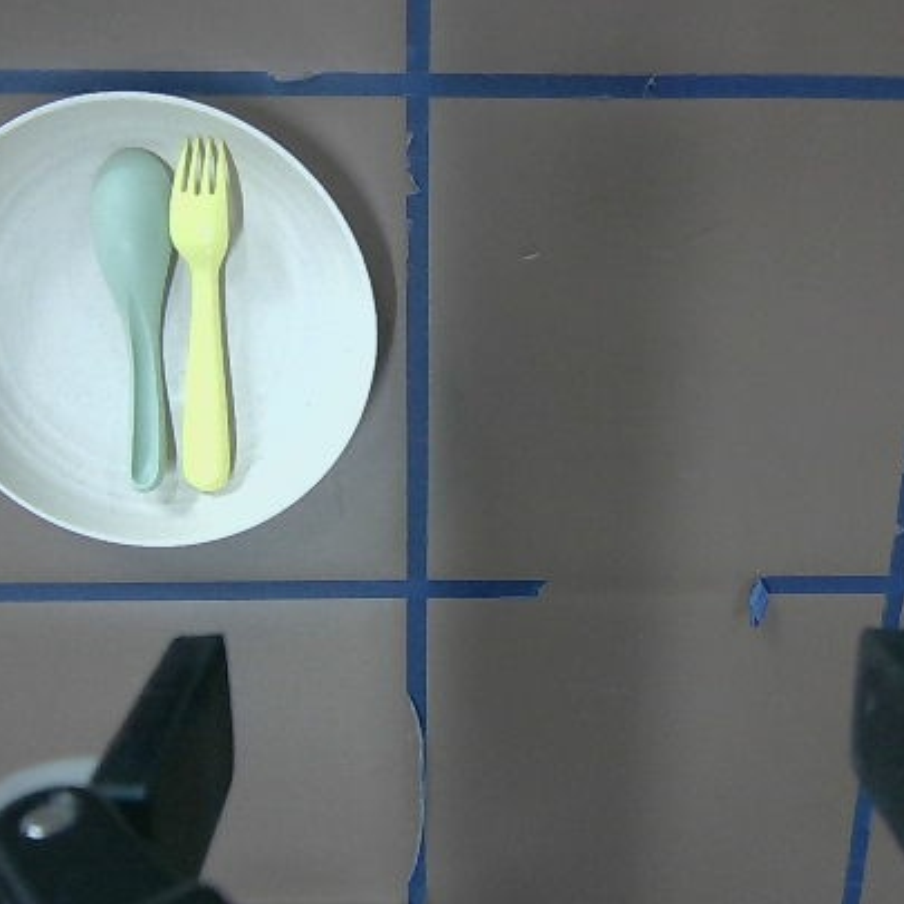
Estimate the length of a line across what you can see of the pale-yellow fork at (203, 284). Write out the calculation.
True span ≈ 15.8 cm
Edges: (203, 137), (203, 492)
Span in pixels = 492 − 137 = 355 px
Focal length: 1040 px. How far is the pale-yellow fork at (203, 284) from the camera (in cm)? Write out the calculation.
Depth = focal length × true span / span in pixels = 1040 × 15.8 / 355 = 46.3 cm
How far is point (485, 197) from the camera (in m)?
0.462
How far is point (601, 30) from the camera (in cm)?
44.3
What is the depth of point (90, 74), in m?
0.444
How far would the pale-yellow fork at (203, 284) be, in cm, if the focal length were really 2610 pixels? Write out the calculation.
Depth = focal length × true span / span in pixels = 2610 × 15.8 / 355 = 116.2 cm
